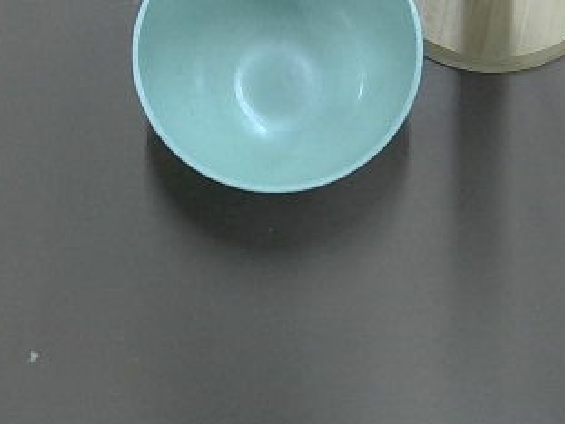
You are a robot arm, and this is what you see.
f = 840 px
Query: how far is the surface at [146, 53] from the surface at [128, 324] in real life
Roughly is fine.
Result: About 5 inches
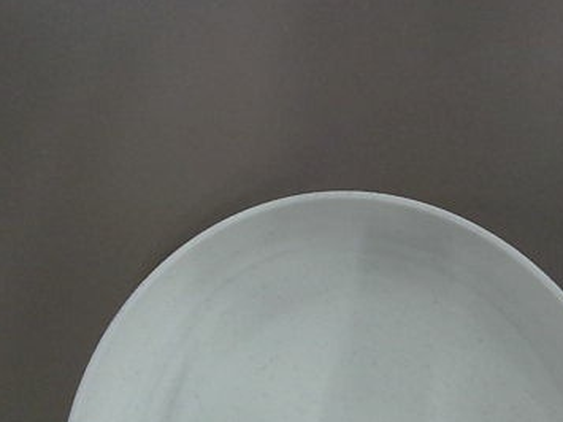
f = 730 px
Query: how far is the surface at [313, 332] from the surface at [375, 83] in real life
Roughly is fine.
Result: About 4 inches
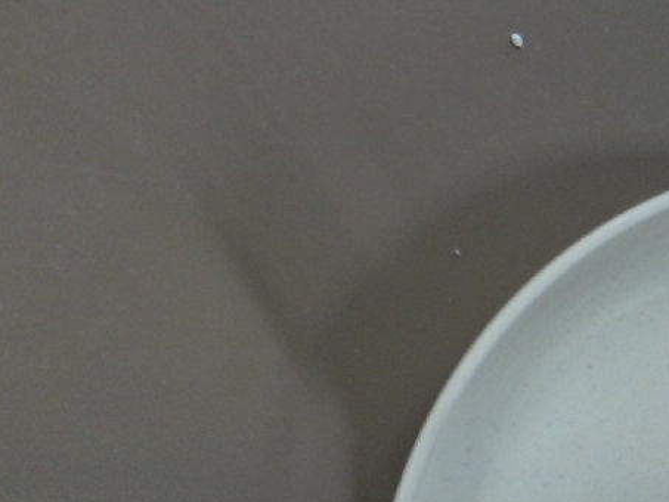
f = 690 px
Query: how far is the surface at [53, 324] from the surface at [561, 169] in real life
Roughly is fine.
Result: About 5 inches
